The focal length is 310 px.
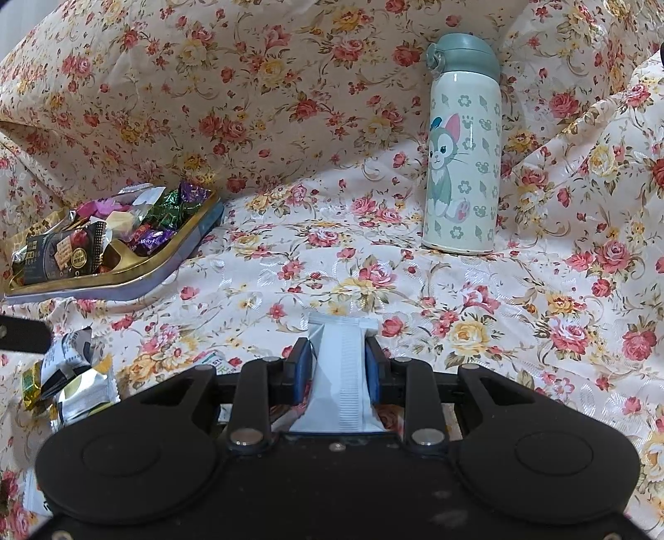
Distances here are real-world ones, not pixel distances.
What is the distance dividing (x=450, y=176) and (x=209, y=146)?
26.5 cm

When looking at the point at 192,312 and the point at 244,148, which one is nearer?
the point at 192,312

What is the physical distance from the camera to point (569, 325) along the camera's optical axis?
0.159 metres

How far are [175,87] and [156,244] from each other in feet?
0.581

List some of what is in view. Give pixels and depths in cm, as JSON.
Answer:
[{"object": "cat-print bottle", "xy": [461, 158], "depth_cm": 21.6}, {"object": "white snack packet", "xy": [342, 366], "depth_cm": 12.2}]

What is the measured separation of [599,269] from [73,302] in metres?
0.440

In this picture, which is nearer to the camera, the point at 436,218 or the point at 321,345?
the point at 321,345

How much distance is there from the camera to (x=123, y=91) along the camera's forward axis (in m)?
0.244

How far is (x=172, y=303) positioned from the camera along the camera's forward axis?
216mm

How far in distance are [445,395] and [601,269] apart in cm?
19.7

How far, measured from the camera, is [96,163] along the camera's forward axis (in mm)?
332

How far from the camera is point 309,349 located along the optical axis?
12.3cm

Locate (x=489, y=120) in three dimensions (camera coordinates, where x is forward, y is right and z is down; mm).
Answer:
(205, 119, -120)

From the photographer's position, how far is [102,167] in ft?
1.107

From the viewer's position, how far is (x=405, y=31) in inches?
8.35

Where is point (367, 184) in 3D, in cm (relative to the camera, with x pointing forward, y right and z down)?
(32.9, 3.0, -9.5)

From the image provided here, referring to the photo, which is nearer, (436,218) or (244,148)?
(436,218)

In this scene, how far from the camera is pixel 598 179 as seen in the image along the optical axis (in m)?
0.169
